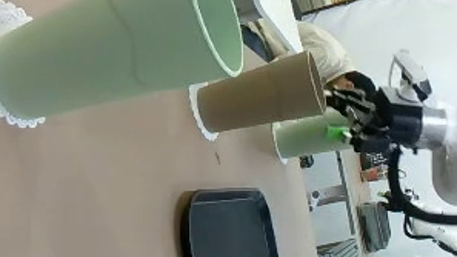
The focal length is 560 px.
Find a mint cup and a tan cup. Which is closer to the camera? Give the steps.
Mint cup: pixel (160, 30), depth ≈ 30.6 cm
Tan cup: pixel (279, 91), depth ≈ 68.5 cm
Compare the depths: 30.6 < 68.5
Answer: mint cup
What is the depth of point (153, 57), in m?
0.318
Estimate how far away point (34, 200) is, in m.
0.384
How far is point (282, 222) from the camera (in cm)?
102.7
